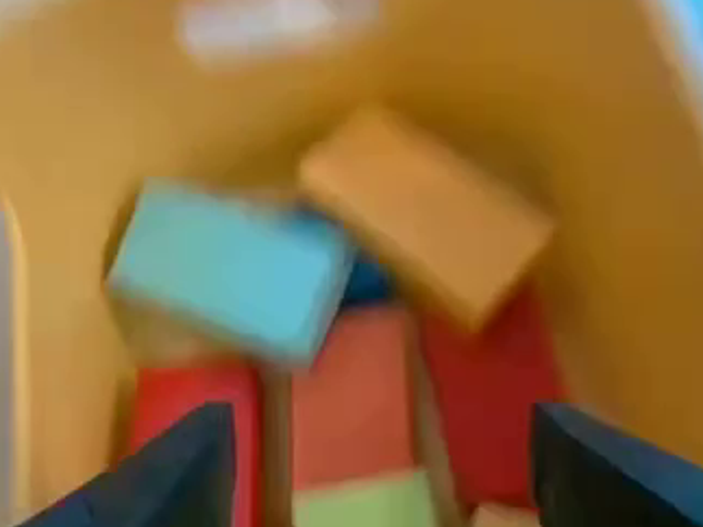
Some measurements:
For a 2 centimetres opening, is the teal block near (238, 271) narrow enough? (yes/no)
No.
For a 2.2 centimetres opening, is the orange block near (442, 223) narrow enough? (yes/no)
No.
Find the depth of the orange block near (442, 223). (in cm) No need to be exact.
~17 centimetres.
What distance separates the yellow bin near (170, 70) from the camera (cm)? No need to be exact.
~17 centimetres.
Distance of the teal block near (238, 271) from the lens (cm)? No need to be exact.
~17 centimetres.
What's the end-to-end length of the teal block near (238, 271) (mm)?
~56 millimetres.
